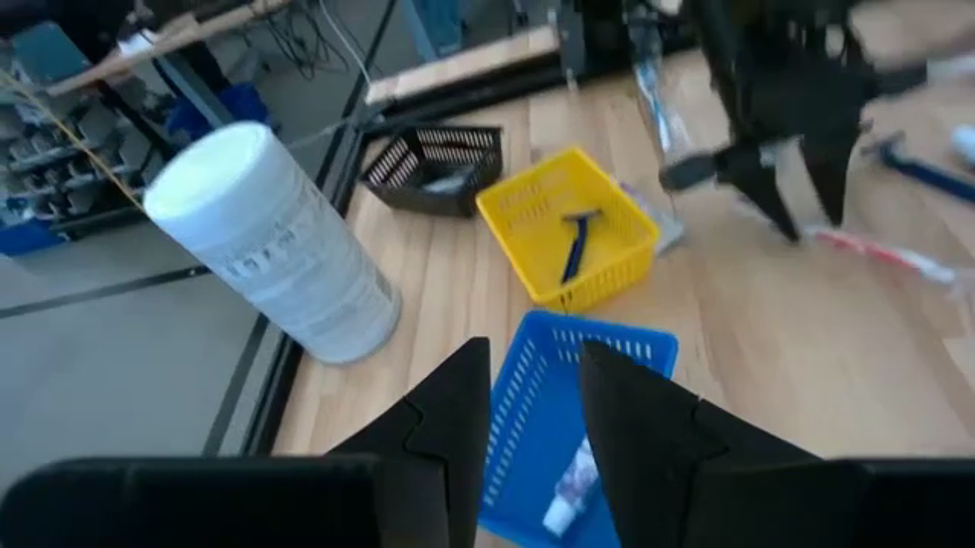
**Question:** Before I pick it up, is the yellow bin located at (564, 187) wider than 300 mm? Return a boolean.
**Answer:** False

